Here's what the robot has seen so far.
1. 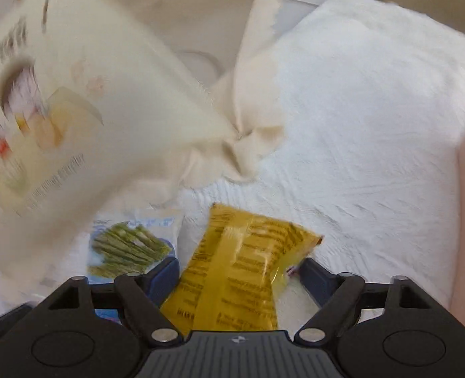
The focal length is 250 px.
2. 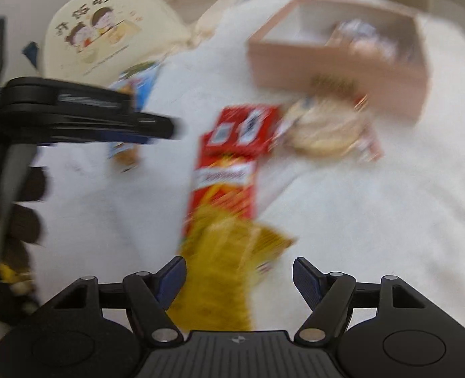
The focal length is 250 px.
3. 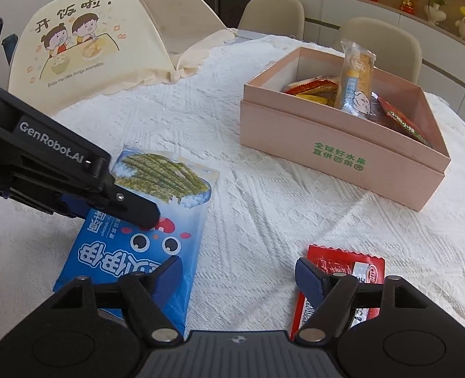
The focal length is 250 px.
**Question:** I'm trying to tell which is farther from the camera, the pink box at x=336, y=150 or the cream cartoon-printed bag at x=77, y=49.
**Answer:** The cream cartoon-printed bag

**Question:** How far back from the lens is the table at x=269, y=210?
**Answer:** 19.9 centimeters

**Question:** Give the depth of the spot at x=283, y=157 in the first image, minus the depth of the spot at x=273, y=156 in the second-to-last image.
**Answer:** -4.6 centimeters

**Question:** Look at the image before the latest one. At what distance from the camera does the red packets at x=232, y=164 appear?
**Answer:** 22.9 centimeters

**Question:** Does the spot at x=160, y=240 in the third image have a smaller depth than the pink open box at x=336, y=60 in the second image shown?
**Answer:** Yep

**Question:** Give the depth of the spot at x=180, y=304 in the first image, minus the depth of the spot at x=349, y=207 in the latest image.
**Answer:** -8.0 centimeters

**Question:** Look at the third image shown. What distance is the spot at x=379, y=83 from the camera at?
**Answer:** 29.6 centimeters

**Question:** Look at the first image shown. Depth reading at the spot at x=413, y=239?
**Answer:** 13.4 centimeters

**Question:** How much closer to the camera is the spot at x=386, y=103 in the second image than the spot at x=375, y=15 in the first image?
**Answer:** 4.7 centimeters

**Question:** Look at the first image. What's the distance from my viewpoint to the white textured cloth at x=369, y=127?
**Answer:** 18.0 centimeters

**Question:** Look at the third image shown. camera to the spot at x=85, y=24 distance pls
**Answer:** 33.5 centimeters

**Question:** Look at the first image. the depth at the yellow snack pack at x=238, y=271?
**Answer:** 11.8 centimeters

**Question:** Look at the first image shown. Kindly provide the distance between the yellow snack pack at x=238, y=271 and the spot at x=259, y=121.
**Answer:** 12.5 centimeters

